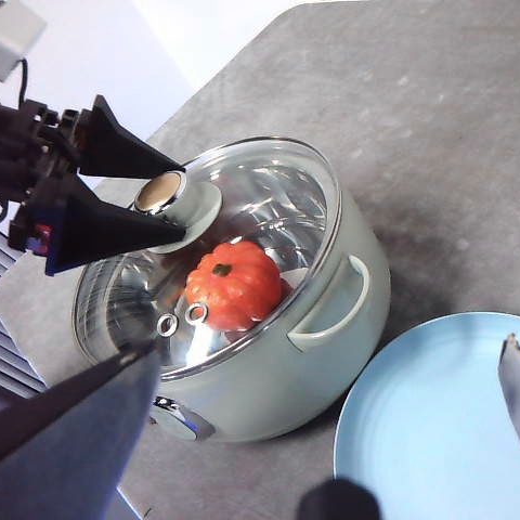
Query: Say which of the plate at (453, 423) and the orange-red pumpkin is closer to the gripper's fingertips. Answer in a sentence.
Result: In the comparison of the plate and the orange-red pumpkin, the gripper's nearest is the plate.
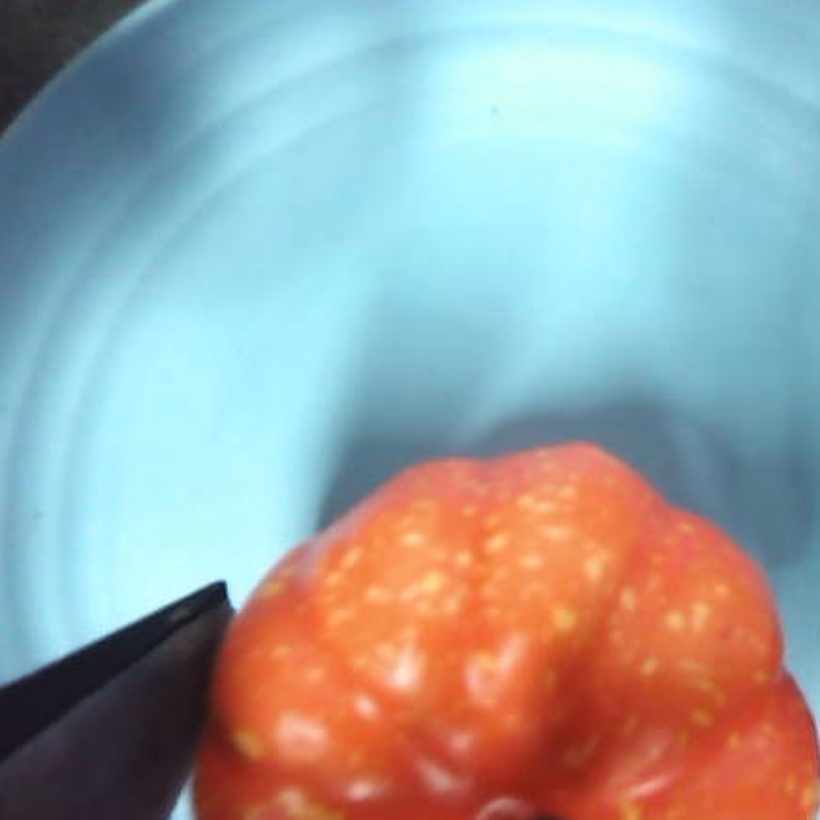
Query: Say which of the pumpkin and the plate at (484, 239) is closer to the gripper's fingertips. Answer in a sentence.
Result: In the comparison of the pumpkin and the plate, the gripper's nearest is the pumpkin.
